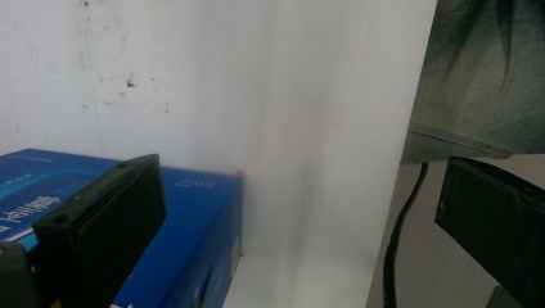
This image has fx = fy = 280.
**I need the actual distance from the blue box seen at column 198, row 217 to the point at column 70, row 190, not the on-screen one.**
Somewhere around 4.3 inches.

**What depth does the camera see the point at column 70, row 190 at?**
The camera is 8.6 inches from the point at column 70, row 190.

**What's farther from the viewpoint: the blue box seen at column 198, row 217 or the point at column 138, row 18?**
It's the point at column 138, row 18.

**How far is the point at column 248, row 89 from me, looking through this camera?**
I'd estimate 9.8 inches.

**So which is further, the point at column 210, row 267 or the point at column 366, row 185?**
Looks like the point at column 366, row 185.

**Measure how far the point at column 248, row 89 and the point at column 138, row 18 are from each other.**
I get 4.5 inches.

**Does the gap between the lens and the point at column 381, row 196 exceed 20 inches? Write 1 for yes and 0 for no.**
0

